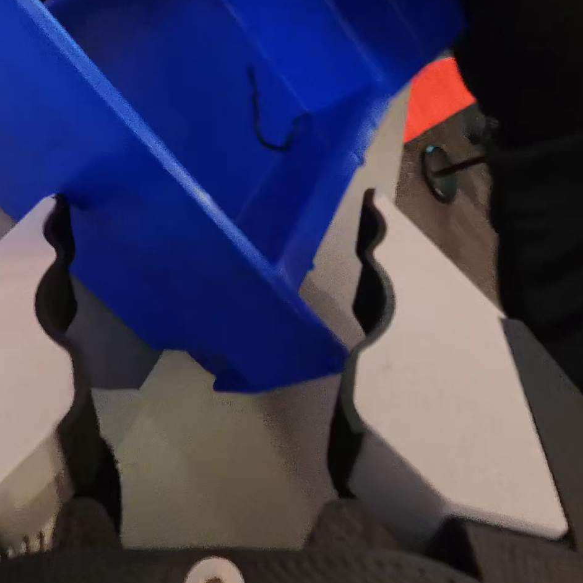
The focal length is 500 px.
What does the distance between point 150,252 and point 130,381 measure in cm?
7.6

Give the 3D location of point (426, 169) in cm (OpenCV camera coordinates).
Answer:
(49.4, -48.3, 199.8)

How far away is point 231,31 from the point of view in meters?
0.269

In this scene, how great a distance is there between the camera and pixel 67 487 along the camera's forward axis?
0.071 metres

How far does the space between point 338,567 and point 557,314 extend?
0.943 ft

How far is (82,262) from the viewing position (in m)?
0.165

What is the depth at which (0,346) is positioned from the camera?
3.03 inches

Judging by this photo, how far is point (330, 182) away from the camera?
0.225 m

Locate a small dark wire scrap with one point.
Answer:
(257, 124)

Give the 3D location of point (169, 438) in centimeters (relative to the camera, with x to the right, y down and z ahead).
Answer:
(-5.2, 5.9, 20.3)

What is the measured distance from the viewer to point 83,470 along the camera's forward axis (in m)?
0.076

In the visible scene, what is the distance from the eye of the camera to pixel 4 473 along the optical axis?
61 millimetres

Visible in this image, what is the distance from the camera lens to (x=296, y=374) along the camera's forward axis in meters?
0.164
